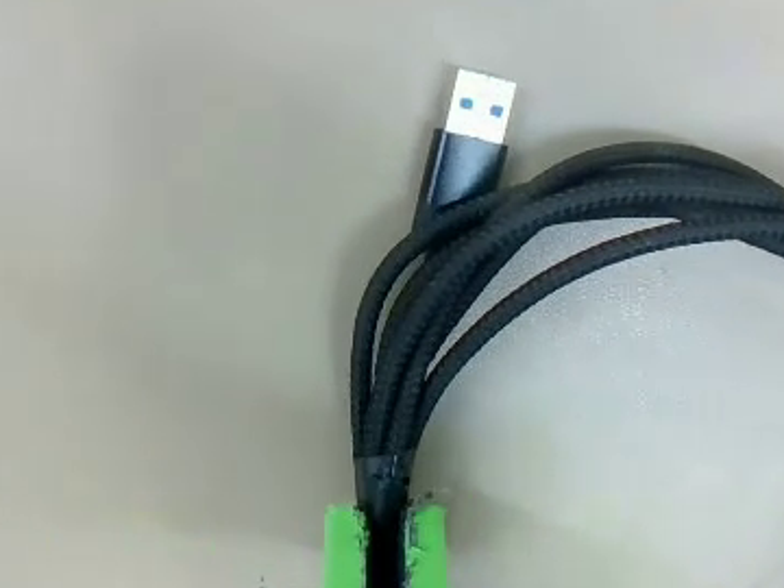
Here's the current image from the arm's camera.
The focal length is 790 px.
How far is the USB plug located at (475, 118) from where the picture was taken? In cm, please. 14.3
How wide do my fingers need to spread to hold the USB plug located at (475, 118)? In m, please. 0.014
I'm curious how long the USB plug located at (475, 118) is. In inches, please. 1.0
